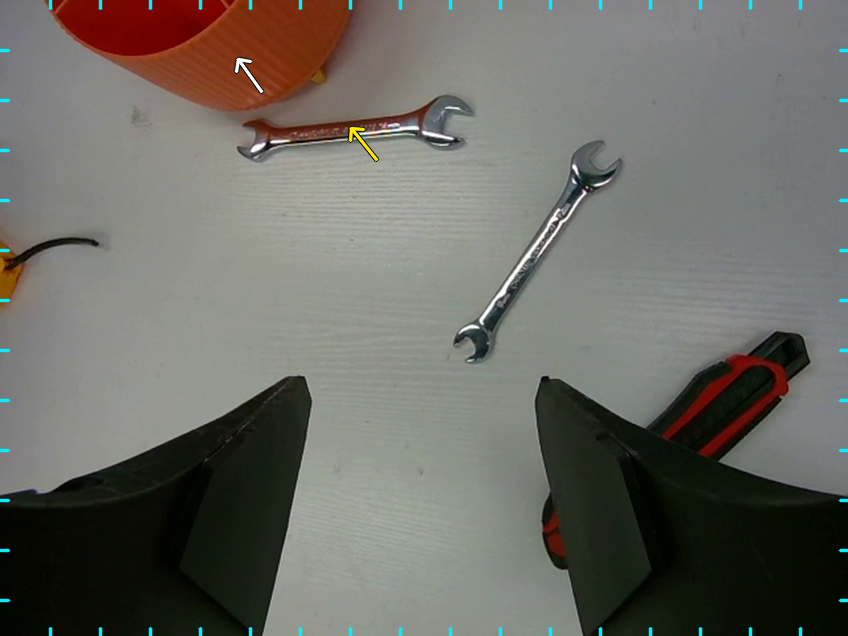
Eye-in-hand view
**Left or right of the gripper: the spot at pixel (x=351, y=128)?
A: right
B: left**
B: left

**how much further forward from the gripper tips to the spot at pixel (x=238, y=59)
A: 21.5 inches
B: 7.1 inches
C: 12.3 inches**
B: 7.1 inches

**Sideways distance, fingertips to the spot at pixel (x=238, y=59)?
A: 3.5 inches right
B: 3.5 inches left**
B: 3.5 inches left

